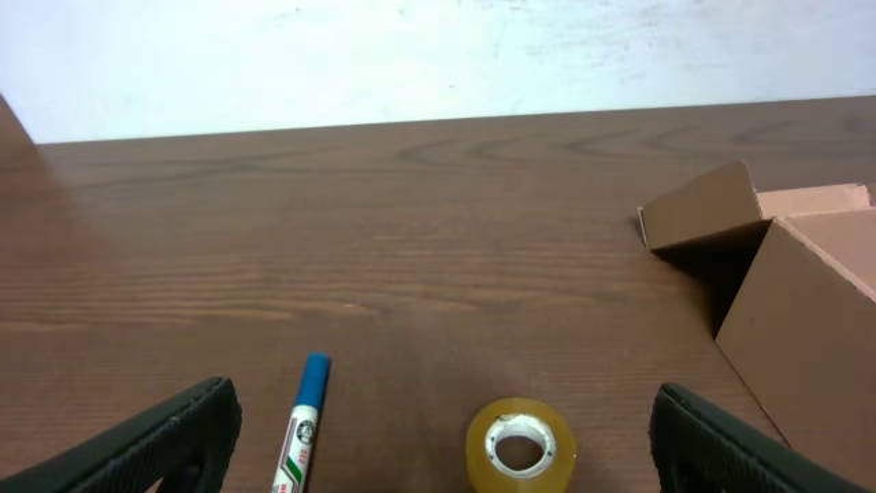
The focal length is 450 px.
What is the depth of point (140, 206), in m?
0.473
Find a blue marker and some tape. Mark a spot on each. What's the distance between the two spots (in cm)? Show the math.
Blue marker: at (305, 436), depth ≈ 24.3 cm
Tape: at (518, 416), depth ≈ 23.9 cm
Gap in the image plane ≈ 11.6 cm
Depth gap = 24.3 - 23.9 = 0.4 cm
Straight-line distance = √(gap in the image plane² + depth gap²) = √(11.6² + 0.4²) = 11.6 cm
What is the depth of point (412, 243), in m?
0.396
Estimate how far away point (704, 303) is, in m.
0.320
